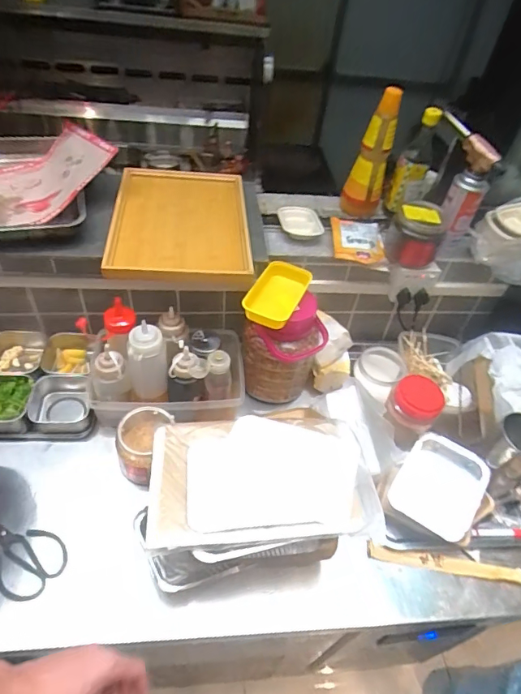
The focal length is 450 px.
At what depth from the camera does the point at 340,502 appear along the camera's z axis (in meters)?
0.68

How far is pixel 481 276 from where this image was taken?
3.354ft

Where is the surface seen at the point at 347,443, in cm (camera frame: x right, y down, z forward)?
(14.5, 16.2, 75.8)

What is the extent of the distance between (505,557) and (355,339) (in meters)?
0.54

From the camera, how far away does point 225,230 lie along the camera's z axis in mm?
891

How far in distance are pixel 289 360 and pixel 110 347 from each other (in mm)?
325

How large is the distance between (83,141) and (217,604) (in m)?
0.90

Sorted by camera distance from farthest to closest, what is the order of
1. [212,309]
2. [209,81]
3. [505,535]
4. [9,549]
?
[209,81], [212,309], [505,535], [9,549]

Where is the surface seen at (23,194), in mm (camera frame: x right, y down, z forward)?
(-479, -309, 918)

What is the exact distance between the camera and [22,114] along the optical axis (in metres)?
1.66

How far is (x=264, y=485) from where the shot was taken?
69.4cm

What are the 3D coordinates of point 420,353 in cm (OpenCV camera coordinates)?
(37.0, 1.6, 105.0)

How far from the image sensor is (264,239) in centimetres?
91.2

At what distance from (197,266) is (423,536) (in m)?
0.62

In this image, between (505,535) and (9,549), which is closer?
(9,549)

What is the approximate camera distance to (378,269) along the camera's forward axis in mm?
960

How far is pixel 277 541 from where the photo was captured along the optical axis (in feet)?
2.11

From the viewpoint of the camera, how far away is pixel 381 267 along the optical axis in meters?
0.96

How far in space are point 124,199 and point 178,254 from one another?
17.8cm

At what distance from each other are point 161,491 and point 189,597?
0.634ft

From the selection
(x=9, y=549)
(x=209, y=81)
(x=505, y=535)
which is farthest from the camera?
(x=209, y=81)

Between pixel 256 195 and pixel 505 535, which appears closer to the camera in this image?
pixel 505 535

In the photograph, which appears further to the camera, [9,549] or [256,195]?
[256,195]
